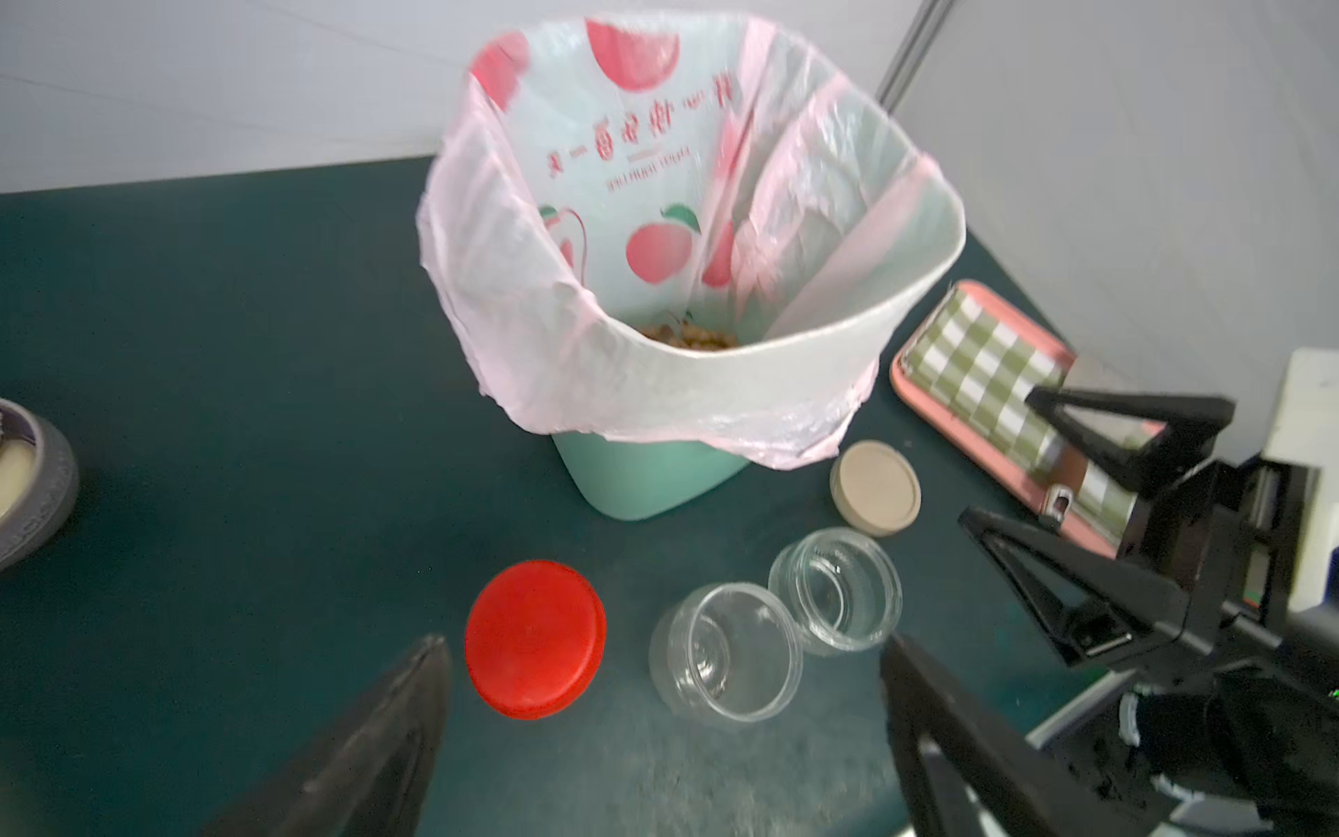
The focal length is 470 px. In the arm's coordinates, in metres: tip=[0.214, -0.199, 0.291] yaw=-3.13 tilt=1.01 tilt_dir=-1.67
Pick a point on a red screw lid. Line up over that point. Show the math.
Red screw lid: at (534, 638)
Going straight down, the gripper lands at: (594, 691)
Gap right in the image ≈ -0.037 m
Gap up in the image ≈ 0.019 m
Image right, in the arm's axes = (cos(yaw), sin(yaw)) = (cos(-3.13), sin(-3.13)) = (-1.000, -0.012)
Image up, in the arm's axes = (-sin(yaw), cos(yaw)) = (0.012, -1.000)
Move = gap right * image right + gap up * image up = -0.037 * (-1.000, -0.012) + 0.019 * (0.012, -1.000) = (0.037, -0.019) m
New position = tip + move = (0.214, -0.199) + (0.037, -0.019) = (0.251, -0.218) m
Length of the move = sqrt(0.037^2 + (-0.019)^2) = 0.042 m
Lined up before moving (within 0.02 m)? 0.042 >= 0.02, so no
